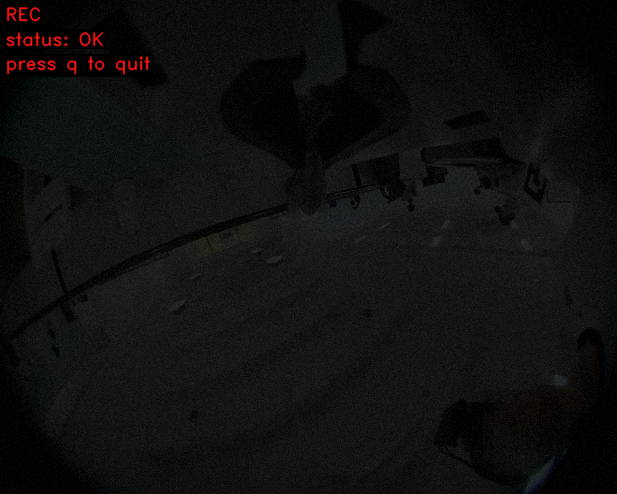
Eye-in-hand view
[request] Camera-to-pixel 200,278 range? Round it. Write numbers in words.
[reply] fifteen feet
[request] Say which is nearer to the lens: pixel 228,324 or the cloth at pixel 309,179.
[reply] the cloth at pixel 309,179
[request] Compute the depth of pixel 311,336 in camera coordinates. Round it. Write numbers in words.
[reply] ten feet
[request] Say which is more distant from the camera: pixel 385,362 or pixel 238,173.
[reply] pixel 385,362
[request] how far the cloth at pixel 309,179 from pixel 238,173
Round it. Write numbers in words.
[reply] two feet
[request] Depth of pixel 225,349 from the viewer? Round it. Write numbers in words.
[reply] ten feet
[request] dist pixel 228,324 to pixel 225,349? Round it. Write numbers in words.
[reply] three feet
